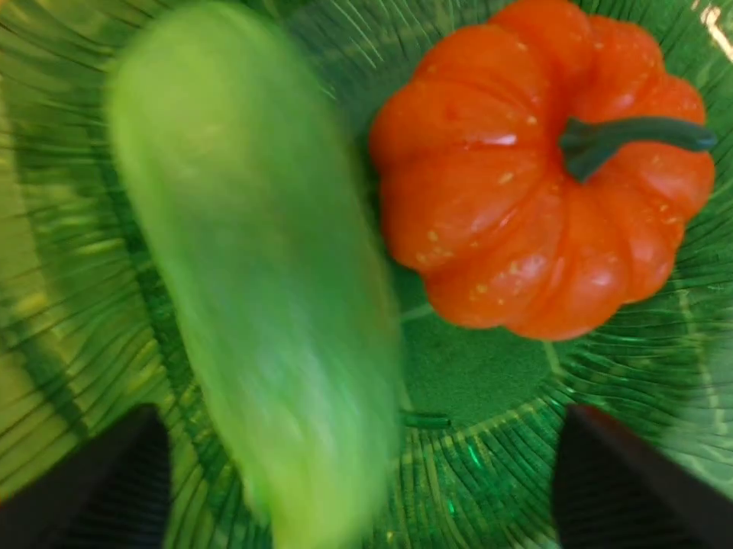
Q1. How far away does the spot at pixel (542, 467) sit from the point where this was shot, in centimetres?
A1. 20.5 centimetres

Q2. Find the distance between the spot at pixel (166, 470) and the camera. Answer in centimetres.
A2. 11.5 centimetres

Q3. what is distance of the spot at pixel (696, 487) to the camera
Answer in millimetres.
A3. 89 millimetres

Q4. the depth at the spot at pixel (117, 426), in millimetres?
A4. 103 millimetres

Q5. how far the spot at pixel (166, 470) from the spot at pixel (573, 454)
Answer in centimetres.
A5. 6.7 centimetres

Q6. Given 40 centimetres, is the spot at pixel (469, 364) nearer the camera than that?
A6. yes

